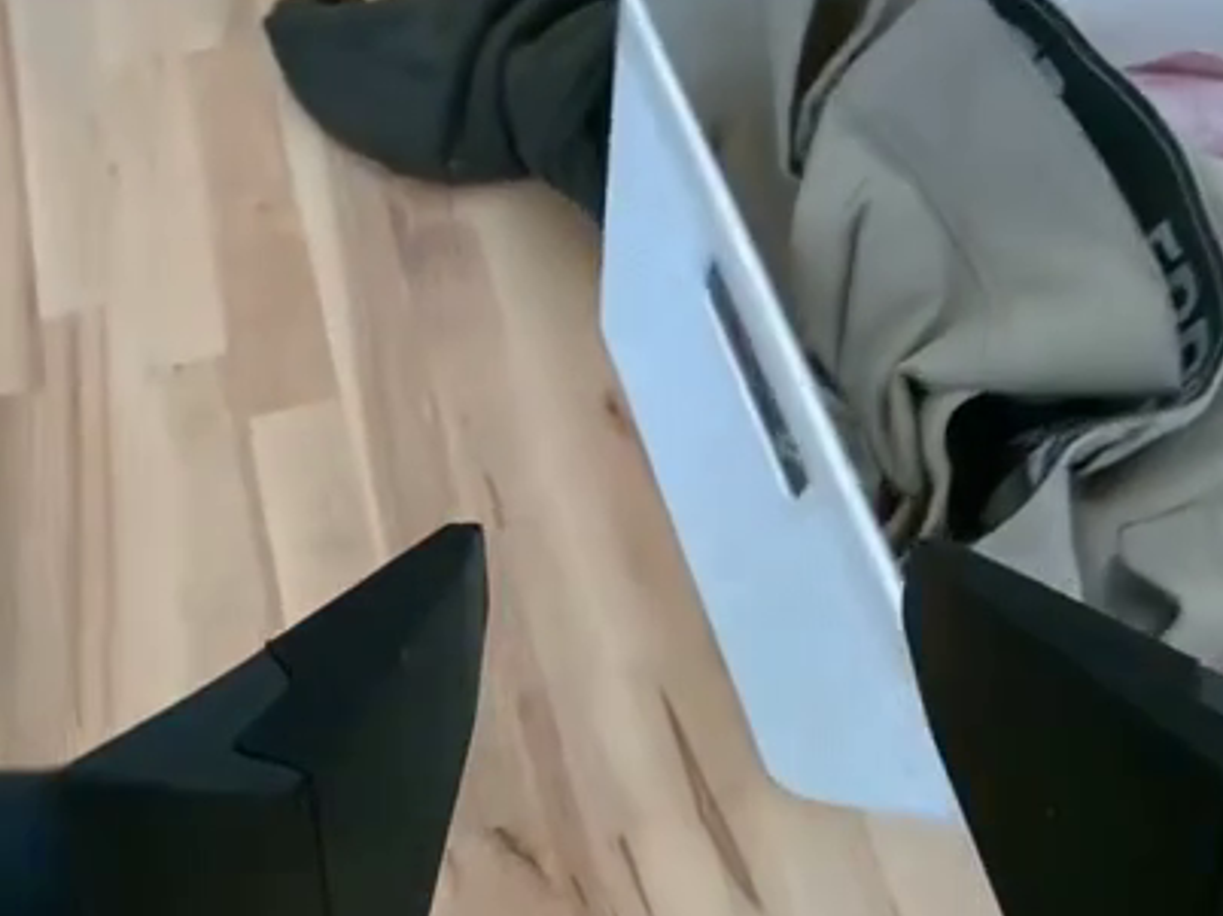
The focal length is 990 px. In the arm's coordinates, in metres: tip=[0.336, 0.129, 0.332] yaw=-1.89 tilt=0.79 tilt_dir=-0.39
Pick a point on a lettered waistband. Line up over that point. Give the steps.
Lettered waistband: at (1133, 150)
Where the gripper would land: (579, 780)
Gap right in the picture ≈ 0.140 m
Gap up in the picture ≈ 0.149 m
Picture right, in the arm's axes = (cos(yaw), sin(yaw)) = (cos(-1.89), sin(-1.89)) = (-0.314, -0.949)
Picture up, in the arm's axes = (-sin(yaw), cos(yaw)) = (0.949, -0.314)
Move = gap right × picture right + gap up × picture up = 0.140 × (-0.314, -0.949) + 0.149 × (0.949, -0.314) = (0.097, -0.180) m
Target = tip + move = (0.336, 0.129) + (0.097, -0.180) = (0.433, -0.051) m
Distance to move = √(0.097² + (-0.180)²) = 0.204 m
Lined up already (within 0.02 m)? 0.204 ≥ 0.02, so no
